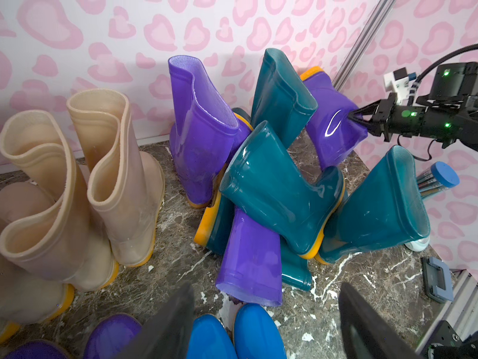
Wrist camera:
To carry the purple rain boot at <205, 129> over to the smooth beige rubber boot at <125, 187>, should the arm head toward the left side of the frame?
yes
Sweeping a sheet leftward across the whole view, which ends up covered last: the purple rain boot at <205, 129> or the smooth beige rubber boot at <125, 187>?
the smooth beige rubber boot
